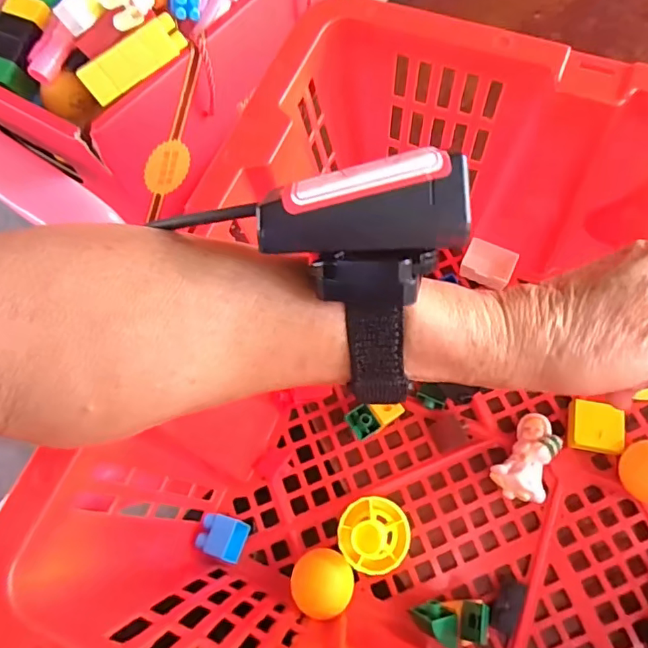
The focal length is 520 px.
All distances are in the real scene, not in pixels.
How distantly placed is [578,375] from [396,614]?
213 millimetres

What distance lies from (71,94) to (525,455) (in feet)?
1.48

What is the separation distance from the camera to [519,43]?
269 mm

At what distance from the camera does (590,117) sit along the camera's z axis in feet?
0.87

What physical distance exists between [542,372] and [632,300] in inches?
1.60

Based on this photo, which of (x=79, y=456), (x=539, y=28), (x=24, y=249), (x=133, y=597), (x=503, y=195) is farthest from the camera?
(x=539, y=28)

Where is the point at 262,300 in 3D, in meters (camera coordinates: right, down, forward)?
(-0.021, -0.009, 0.184)

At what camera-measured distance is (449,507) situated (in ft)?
1.11

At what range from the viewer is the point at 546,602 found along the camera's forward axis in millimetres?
317

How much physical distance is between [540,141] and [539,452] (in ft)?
0.62

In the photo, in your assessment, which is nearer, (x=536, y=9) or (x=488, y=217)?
(x=488, y=217)

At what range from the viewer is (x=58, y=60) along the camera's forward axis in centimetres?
42.2

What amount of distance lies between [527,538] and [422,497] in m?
0.07

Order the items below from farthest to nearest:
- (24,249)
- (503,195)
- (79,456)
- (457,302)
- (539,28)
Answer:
(539,28)
(503,195)
(79,456)
(457,302)
(24,249)

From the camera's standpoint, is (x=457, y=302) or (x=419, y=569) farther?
(x=419, y=569)

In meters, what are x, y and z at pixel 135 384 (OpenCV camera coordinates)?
(-0.062, 0.020, 0.174)

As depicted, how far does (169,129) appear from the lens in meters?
0.45

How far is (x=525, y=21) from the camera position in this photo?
486 millimetres

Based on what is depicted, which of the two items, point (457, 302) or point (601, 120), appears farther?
point (601, 120)

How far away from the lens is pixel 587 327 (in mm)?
186

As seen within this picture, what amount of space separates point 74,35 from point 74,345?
370 mm

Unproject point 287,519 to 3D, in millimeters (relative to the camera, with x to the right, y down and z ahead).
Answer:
(-23, 127, 344)

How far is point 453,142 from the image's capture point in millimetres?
330
